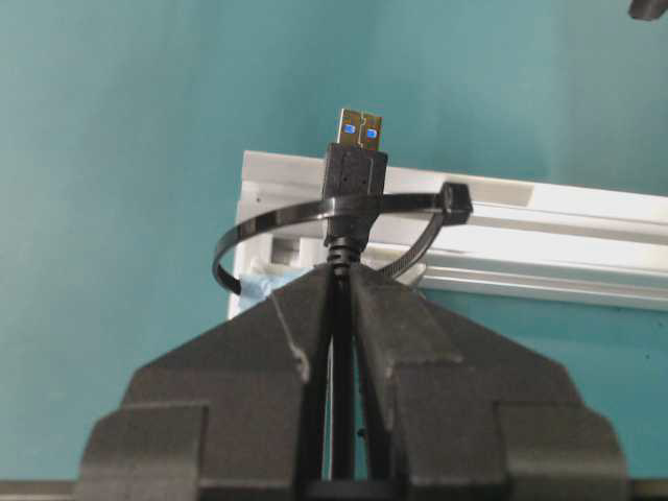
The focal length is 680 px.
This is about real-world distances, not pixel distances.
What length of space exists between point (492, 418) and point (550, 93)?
22.7 cm

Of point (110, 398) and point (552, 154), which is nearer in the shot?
point (110, 398)

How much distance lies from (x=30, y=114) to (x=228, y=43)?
0.08m

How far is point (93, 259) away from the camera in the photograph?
0.714 ft

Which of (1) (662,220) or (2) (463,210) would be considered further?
(1) (662,220)

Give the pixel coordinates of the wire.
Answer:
[340,344]

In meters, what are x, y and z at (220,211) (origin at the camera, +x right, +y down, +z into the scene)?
(-0.037, -0.016, 0.231)

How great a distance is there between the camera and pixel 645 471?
21.4 centimetres

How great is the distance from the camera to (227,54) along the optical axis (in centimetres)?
25.9

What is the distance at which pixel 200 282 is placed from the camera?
0.22m

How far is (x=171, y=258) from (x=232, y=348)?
0.450 ft

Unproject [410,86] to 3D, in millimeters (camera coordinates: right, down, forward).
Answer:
(32, -68, 264)

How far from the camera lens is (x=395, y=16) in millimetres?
279

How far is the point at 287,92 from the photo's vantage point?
25.5 cm

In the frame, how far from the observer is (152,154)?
0.24m

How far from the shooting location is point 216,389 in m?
0.08

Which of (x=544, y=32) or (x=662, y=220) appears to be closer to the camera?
(x=662, y=220)

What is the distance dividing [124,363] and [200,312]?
28 millimetres
